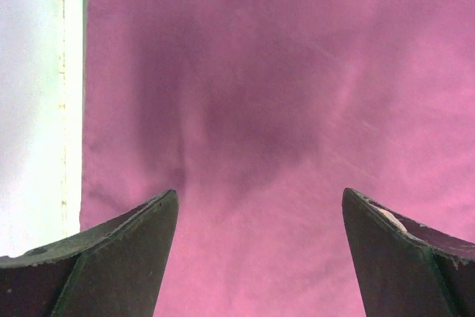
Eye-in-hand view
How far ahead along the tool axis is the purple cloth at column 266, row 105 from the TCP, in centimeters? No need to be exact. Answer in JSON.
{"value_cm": 4}
